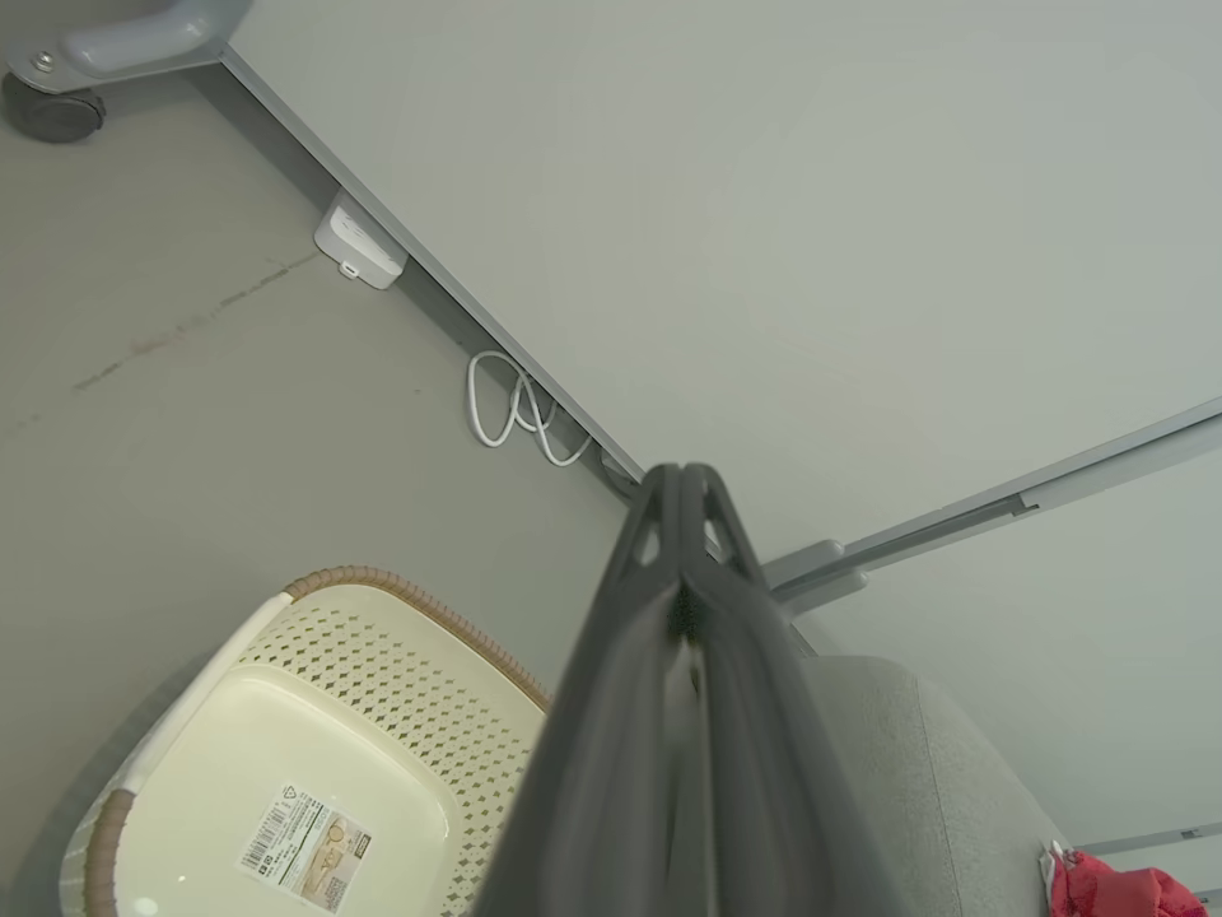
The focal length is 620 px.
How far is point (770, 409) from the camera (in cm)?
79.6
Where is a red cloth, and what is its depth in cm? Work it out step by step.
Position in the image: (1080, 887)
Edge pixels: (1053, 883), (1179, 883)
Span in the image = 1179 - 1053 = 126 px
True span ≈ 10.1 cm
Depth = focal length · true span / span in the image = 620 · 10.1 / 126 = 49.7 cm
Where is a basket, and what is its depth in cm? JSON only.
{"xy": [304, 800], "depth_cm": 43.4}
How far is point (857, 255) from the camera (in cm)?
66.1
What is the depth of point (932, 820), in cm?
52.5
